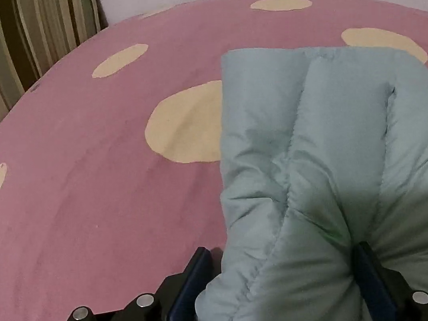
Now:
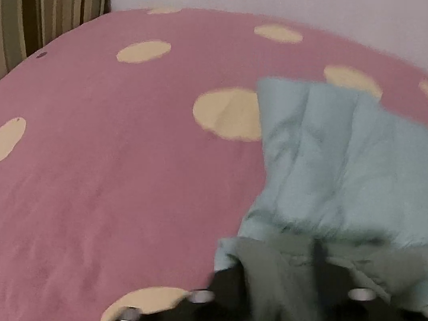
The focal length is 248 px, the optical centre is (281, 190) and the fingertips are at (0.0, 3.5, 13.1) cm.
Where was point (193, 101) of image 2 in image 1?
[151, 112]
